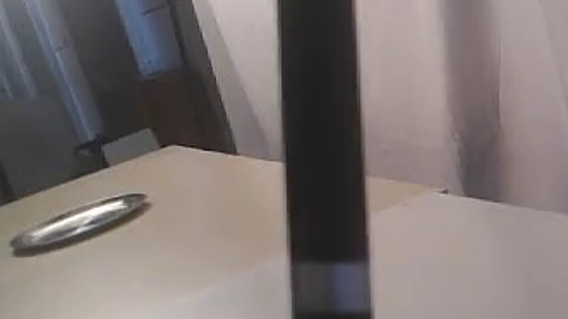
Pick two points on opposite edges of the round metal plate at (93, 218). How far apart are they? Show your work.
Physical span ≈ 24.7 cm
Edge pixels: (12, 248), (147, 199)
Apparent span = √((147 - 12)² + (248 - 199)²) = 144 px
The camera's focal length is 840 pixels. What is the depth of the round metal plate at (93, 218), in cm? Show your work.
Distance = focal length × physical span / apparent span = 840 × 24.7 / 144 = 144.1 cm
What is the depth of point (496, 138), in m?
1.085
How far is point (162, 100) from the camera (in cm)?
267.3
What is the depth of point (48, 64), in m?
3.523
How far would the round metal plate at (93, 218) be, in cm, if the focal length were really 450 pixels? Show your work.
Distance = focal length × physical span / apparent span = 450 × 24.7 / 144 = 77.2 cm
